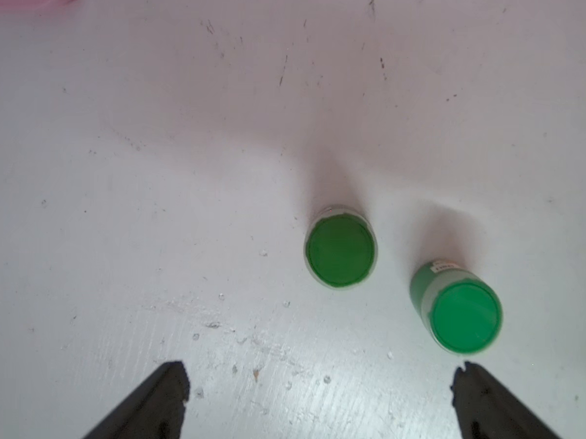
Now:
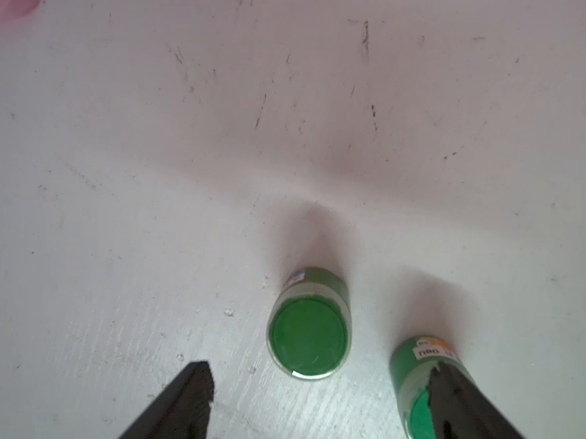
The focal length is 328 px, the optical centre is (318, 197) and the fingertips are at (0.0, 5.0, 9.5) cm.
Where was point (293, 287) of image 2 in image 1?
[323, 214]
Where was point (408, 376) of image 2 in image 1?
[428, 288]
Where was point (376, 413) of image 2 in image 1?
[401, 335]
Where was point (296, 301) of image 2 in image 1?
[328, 220]
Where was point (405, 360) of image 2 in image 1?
[423, 278]
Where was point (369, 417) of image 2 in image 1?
[394, 339]
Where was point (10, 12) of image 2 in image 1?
out of view
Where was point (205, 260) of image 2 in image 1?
[240, 207]
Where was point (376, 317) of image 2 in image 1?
[395, 247]
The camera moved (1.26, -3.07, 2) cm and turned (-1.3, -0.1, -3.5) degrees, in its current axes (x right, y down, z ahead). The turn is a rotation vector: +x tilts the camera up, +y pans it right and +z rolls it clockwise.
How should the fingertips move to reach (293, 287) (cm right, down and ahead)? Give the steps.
Match in image 1: (323, 214)
Lens distortion: small
With the camera's turn undone = (323, 214) rotated by (1.3, 0.1, 3.5) degrees = (323, 207)
Shift in y = 207 - 287 = -80 px
Pixels from centre = 207 - 197 = 10 px
Depth = (focal length * move down - pixels from centre * move ahead) / shift = (328 * (-3.07) - 10 * 2) / (-80) = (-1006.96 - 20) / (-80) = -1026.96 / (-80) = 12.8 cm
Right of the camera: about -1.0 cm
Down from the camera: about 3.3 cm
Offset = (right, down, depth) - fingertips = (-1.0, 3.3, 12.8) - (0.0, 5.0, 9.5) = (-1.0, -1.7, 3.3) cm
Between the fingers? no
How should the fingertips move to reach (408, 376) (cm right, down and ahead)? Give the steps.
Match in image 1: (428, 288)
Lens distortion: small
With the camera's turn undone = (428, 288) rotated by (1.3, 0.1, 3.5) degrees = (422, 287)
Shift in y = 287 - 376 = -89 px
Pixels from centre = 287 - 197 = 90 px
Depth = (focal length * move down - pixels from centre * move ahead) / shift = (328 * (-3.07) - 90 * 2) / (-89) = (-1006.96 - 180) / (-89) = -1186.96 / (-89) = 13.3 cm
Right of the camera: about 3.7 cm
Down from the camera: about 6.7 cm
Offset = (right, down, depth) - fingertips = (3.7, 6.7, 13.3) - (0.0, 5.0, 9.5) = (3.7, 1.7, 3.8) cm
Between the fingers? no
